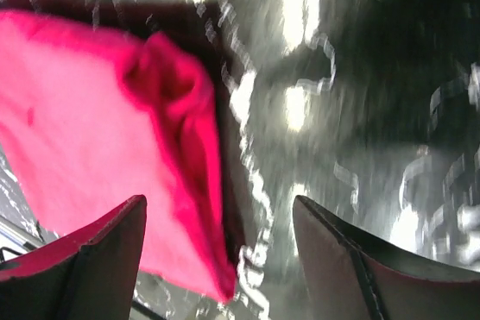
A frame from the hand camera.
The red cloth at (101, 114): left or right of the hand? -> left
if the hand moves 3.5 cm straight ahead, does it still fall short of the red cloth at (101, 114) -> yep
